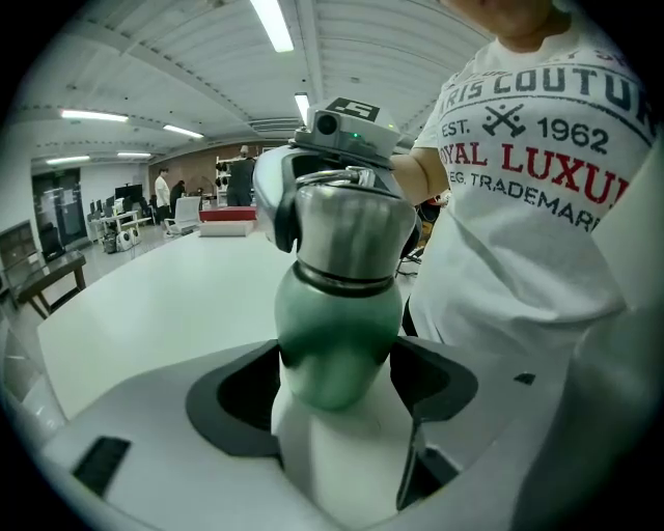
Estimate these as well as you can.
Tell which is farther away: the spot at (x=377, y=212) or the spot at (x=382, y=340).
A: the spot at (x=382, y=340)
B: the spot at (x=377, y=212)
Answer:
A
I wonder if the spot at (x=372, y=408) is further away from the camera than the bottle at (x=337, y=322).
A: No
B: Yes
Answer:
B
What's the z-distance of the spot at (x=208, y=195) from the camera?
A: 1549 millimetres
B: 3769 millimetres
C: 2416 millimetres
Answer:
B
